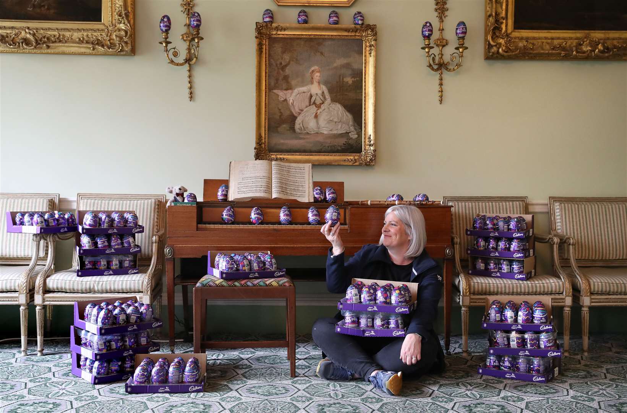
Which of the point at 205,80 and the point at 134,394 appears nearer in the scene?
the point at 134,394

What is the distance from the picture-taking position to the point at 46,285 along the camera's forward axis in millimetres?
3512

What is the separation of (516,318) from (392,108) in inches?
76.6

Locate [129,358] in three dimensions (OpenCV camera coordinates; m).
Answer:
(-1.03, 0.85, 3.03)

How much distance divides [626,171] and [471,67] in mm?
1531

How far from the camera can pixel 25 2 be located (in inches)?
163

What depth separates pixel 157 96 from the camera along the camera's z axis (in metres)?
4.27

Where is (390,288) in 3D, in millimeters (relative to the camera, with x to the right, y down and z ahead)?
(432, 459, 3037)

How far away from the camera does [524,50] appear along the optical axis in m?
4.26

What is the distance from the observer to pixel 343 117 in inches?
169

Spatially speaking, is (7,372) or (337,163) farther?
(337,163)

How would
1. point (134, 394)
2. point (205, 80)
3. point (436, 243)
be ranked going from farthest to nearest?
point (205, 80) → point (436, 243) → point (134, 394)

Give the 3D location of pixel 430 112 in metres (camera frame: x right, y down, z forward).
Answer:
(0.94, -0.75, 4.34)

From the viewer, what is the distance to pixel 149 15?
4.23 metres

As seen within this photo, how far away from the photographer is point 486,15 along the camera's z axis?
4.26 meters

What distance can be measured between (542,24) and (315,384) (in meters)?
3.26

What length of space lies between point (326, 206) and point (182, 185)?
4.22ft

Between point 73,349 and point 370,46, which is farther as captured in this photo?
point 370,46

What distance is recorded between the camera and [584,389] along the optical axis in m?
2.93

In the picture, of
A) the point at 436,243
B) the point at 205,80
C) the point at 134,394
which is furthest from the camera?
the point at 205,80

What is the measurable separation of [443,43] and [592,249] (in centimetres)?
196

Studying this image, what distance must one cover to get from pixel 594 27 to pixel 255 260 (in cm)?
329

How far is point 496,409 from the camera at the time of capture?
2637 millimetres
